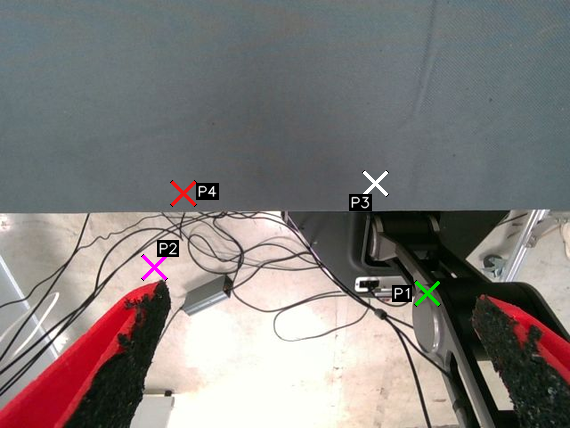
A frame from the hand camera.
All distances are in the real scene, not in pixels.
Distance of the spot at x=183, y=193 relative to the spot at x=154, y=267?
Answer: 52.6 in.
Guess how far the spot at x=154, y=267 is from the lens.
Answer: 57.5 in.
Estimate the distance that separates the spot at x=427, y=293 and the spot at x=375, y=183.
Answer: 15.5 in.
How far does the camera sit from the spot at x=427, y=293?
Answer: 22.3 in.
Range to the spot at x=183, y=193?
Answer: 9.6 in.
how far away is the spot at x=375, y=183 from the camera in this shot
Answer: 9.6 in.
